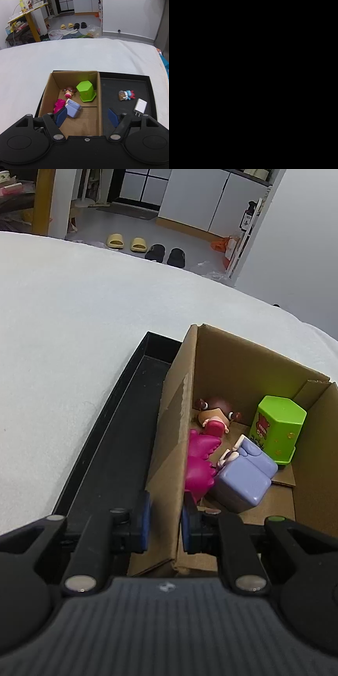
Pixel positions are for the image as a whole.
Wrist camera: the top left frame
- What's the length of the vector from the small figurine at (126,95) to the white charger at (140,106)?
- ~6.2 cm
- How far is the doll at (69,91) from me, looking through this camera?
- ~33.0 cm
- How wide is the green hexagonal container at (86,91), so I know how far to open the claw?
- ~4.8 cm
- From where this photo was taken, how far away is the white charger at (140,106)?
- ~29.2 cm
